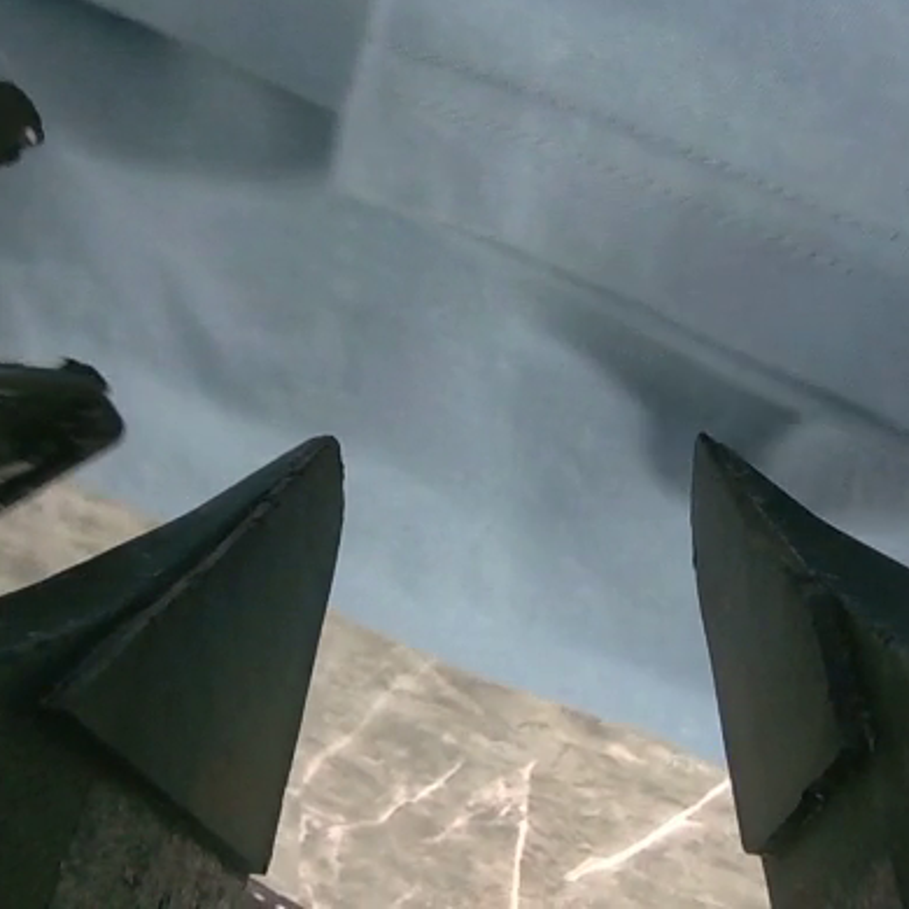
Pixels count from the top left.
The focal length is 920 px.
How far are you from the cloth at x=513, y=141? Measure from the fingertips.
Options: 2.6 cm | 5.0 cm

5.0 cm

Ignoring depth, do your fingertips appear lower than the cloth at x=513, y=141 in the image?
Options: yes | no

yes

